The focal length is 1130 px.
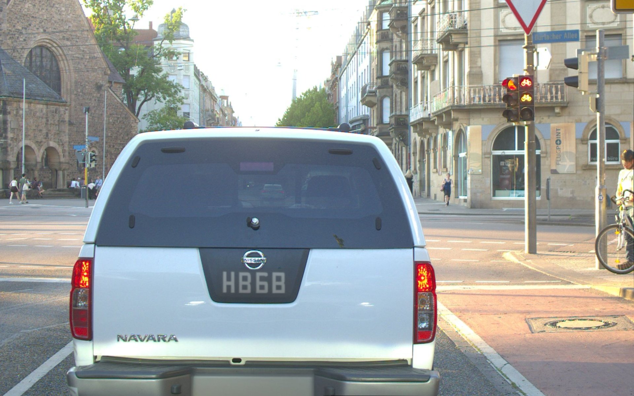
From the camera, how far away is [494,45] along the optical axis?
51482 mm

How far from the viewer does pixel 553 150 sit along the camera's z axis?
5043 cm

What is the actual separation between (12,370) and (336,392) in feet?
13.4

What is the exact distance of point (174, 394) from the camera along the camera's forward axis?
5.23 metres

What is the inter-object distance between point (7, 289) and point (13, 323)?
3.12 m

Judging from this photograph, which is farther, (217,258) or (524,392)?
(524,392)

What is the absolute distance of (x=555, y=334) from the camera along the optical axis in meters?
10.6

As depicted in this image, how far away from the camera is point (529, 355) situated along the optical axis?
9.51 metres

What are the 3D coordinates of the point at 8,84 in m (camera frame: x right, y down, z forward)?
(-20.61, -7.30, 76.13)

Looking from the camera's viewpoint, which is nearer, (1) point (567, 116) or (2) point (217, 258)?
(2) point (217, 258)

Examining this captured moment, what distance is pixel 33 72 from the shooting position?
7913cm

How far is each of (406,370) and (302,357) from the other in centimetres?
49

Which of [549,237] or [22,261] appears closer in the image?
[22,261]

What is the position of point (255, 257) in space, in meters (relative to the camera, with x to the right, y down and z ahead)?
(-0.26, 0.28, 4.99)

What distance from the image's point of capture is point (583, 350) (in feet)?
31.6

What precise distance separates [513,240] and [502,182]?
27.8m

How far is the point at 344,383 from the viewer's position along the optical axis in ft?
17.2

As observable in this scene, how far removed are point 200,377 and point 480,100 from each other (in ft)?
155

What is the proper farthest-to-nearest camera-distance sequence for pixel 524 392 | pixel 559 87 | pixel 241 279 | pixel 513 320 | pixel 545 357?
pixel 559 87 → pixel 513 320 → pixel 545 357 → pixel 524 392 → pixel 241 279

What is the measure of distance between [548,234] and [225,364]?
21910 mm

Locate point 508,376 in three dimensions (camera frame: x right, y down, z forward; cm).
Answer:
(150, 140, 876)

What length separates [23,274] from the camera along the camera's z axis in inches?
653

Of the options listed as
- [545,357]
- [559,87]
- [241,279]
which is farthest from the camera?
[559,87]
